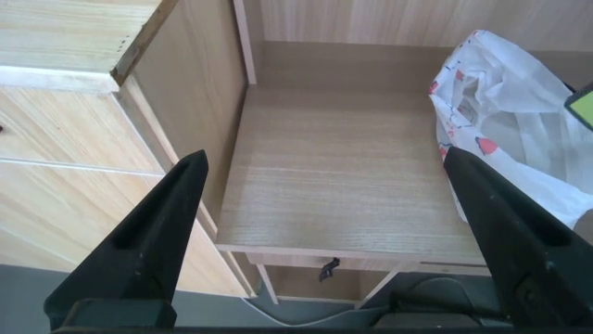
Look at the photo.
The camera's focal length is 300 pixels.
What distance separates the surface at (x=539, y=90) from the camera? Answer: That's 50.8 cm.
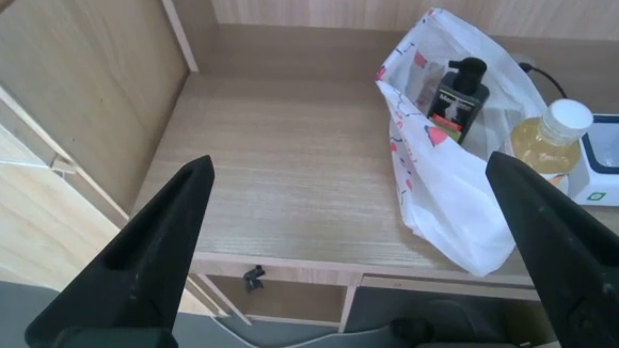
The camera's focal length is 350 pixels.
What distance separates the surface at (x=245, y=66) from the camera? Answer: That's 62.8 cm.
